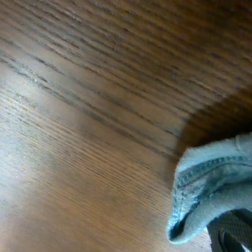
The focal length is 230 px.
To line up with the shirt at (x=237, y=182), the gripper must shift right.
